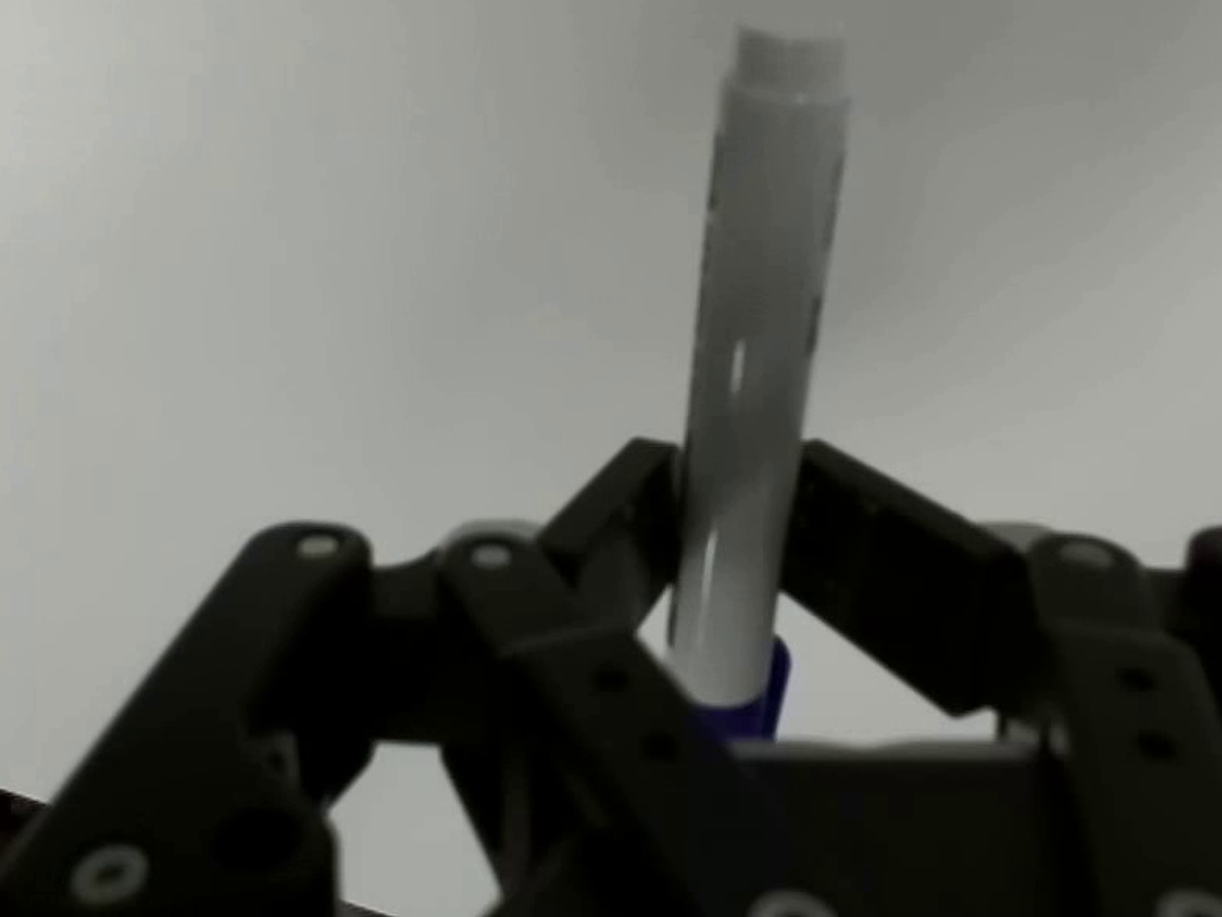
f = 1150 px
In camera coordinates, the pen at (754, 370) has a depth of 15 cm.
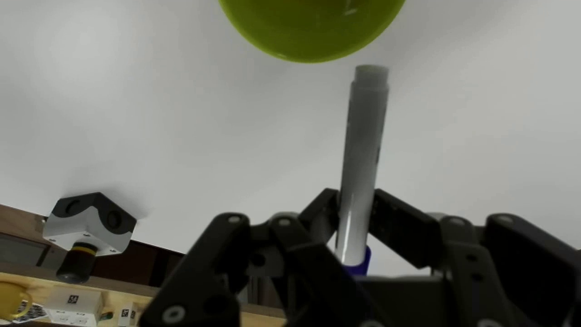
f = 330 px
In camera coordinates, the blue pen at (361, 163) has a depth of 14 cm.
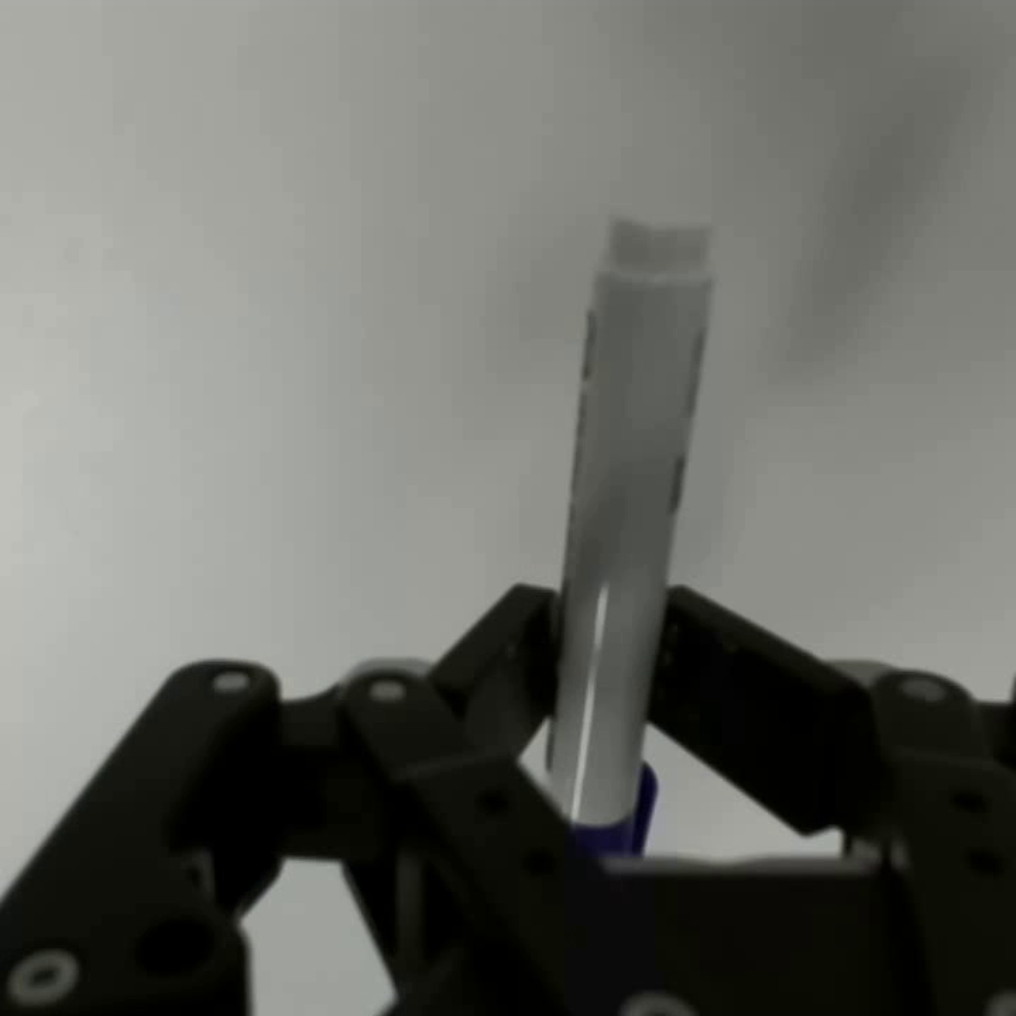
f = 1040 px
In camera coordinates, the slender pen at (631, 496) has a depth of 14 cm.
